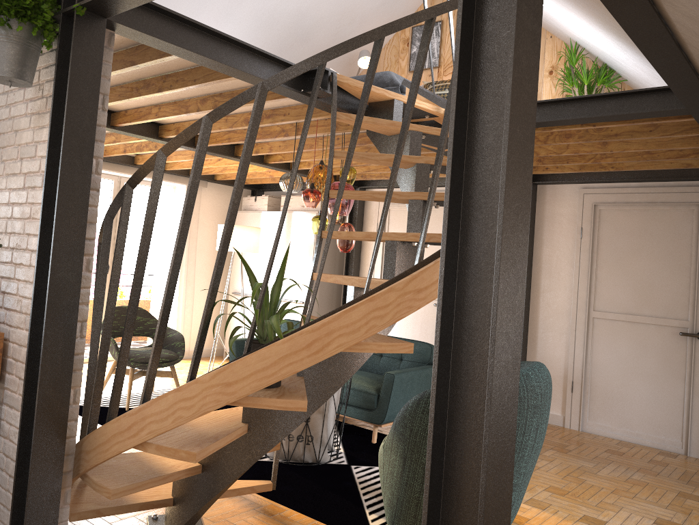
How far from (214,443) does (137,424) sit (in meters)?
0.30

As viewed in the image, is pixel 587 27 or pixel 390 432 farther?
pixel 587 27

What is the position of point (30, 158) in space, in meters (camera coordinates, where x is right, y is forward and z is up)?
(-1.49, 2.83, 0.36)

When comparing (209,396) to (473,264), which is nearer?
(473,264)

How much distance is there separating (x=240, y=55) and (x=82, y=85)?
95 centimetres

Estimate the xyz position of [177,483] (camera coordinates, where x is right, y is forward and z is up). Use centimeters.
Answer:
(-83, 291, -119)

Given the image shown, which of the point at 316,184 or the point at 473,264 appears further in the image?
the point at 316,184

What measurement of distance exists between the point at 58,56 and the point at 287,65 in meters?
1.27

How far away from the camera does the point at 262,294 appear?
228 centimetres

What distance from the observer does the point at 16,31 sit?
8.31ft

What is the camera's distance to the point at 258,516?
328 cm

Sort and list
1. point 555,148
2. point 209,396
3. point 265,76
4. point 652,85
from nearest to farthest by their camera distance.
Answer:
point 209,396
point 265,76
point 652,85
point 555,148

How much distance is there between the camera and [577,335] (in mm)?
5786

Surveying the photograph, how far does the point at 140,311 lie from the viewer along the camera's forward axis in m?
5.97

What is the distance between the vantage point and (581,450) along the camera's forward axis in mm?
5035

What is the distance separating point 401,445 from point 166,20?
235cm

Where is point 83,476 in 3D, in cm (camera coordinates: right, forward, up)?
(-113, 258, -102)

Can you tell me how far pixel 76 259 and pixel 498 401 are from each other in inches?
75.5

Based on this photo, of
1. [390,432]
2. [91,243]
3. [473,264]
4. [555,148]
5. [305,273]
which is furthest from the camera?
[305,273]

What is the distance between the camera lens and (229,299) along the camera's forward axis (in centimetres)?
818

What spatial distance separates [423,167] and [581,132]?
1567mm

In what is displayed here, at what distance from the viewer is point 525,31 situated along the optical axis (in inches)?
49.6

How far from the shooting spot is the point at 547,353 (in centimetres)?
598
